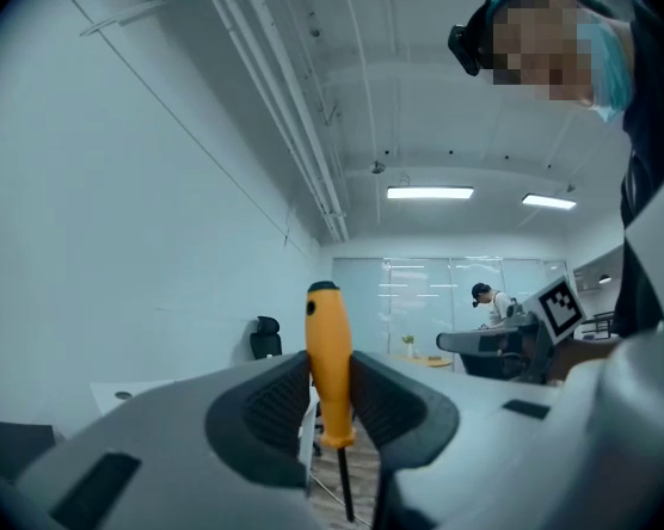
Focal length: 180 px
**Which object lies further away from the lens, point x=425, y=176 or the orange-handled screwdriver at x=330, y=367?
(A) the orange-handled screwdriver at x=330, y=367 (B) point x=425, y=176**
B

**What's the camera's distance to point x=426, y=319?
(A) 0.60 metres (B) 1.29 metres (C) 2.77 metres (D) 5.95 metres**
C

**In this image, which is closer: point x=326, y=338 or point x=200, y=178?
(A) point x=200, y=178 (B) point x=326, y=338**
B

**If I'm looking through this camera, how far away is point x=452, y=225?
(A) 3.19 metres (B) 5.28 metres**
A

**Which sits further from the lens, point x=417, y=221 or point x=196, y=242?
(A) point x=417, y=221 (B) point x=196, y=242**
A

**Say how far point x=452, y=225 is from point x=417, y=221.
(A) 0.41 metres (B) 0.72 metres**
B

